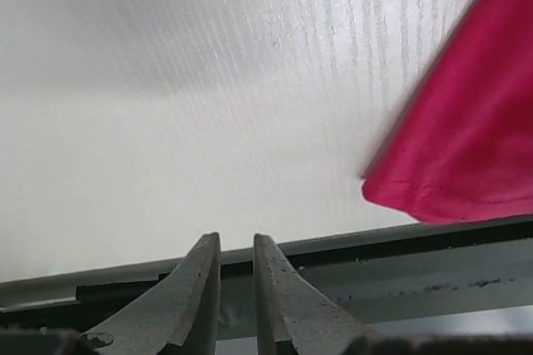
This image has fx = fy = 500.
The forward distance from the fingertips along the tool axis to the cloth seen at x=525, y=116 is 0.06 meters.
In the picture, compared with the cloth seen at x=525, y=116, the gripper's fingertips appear lower.
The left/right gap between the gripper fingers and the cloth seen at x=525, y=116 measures 0.11 meters right.
